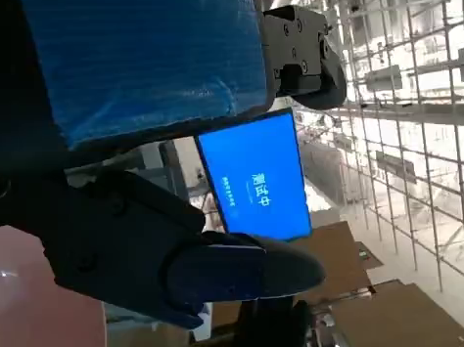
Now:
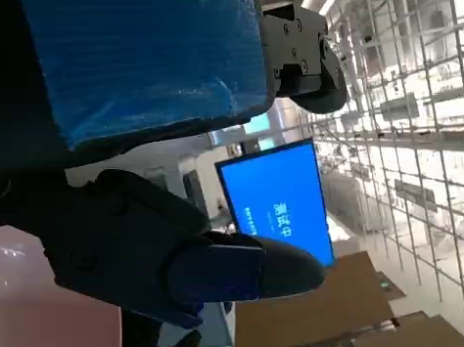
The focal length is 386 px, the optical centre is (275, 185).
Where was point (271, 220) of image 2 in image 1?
[249, 190]
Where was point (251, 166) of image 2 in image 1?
[229, 135]
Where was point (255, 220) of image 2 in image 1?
[233, 189]
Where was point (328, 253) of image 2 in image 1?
[306, 223]
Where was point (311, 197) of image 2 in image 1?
[290, 168]
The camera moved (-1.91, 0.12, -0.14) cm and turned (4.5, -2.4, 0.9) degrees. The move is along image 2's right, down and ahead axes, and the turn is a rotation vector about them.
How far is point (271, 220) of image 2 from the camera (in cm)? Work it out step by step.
In image 1: (249, 190)
Lens distortion: small
Without the rotation = (249, 190) rotated by (-4.5, 2.4, -0.9) degrees = (265, 221)
Disparity in x = 265 - 271 = -6 px, too small to triangulate
Estimated depth: about 146.0 cm
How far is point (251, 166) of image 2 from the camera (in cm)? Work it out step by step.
In image 1: (229, 135)
Lens distortion: small
Without the rotation = (229, 135) rotated by (-4.5, 2.4, -0.9) degrees = (245, 166)
Disparity in x = 245 - 251 = -6 px, too small to triangulate
Estimated depth: about 135.8 cm
